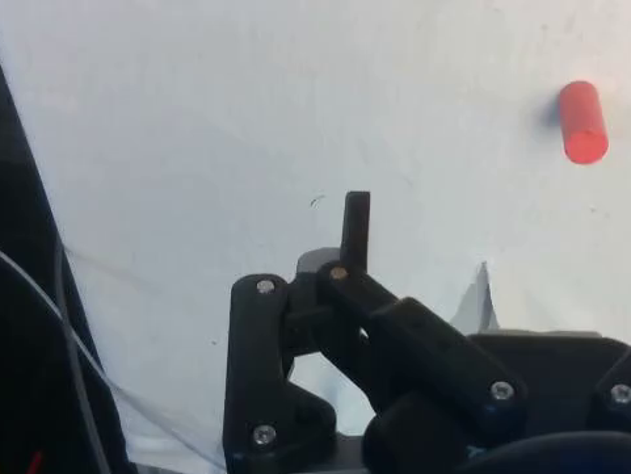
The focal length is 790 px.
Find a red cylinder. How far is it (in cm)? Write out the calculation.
Position in the image: (583, 131)
Edge pixels: (562, 125), (602, 119)
Size in pixels = sqrt((602 - 562)**2 + (125 - 119)**2) = 40 px
Real size ~ 2.6 cm
Depth = focal length * real size / size in pixels = 790 * 2.6 / 40 = 51.4 cm
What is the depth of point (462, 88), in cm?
57.3
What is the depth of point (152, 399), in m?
0.849
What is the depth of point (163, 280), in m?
0.724
